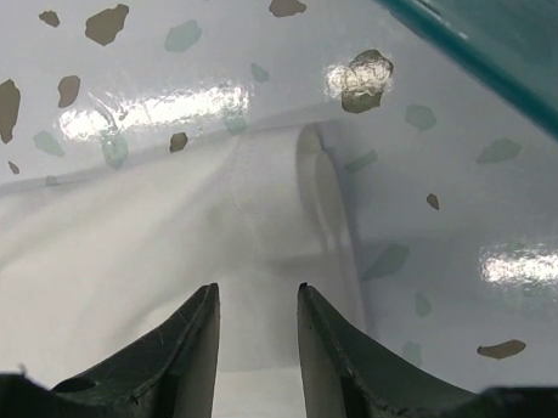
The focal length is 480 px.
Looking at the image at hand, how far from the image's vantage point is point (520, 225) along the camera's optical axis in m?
0.144

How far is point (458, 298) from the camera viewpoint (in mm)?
154

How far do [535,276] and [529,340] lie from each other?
0.022 meters

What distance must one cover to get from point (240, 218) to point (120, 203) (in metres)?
0.049

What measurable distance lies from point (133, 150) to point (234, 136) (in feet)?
0.133

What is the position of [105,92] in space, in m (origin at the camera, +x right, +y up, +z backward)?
(-0.063, 0.042, -0.173)

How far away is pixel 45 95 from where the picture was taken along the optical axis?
0.181 meters

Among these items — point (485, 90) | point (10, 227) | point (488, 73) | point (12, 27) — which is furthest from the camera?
point (10, 227)

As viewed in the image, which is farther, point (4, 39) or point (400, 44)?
point (4, 39)

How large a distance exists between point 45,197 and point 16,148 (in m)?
0.023

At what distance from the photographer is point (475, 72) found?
0.063 meters

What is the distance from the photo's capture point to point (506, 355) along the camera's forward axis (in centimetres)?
15.4

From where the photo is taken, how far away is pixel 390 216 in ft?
0.507

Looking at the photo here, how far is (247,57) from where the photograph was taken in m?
0.156

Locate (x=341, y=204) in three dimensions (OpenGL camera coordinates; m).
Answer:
(0.020, 0.001, -0.158)

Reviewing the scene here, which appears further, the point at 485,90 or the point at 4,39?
the point at 4,39

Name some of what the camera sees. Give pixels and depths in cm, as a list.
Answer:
- teal basket (469, 33): 6.1 cm

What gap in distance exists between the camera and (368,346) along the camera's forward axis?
94mm
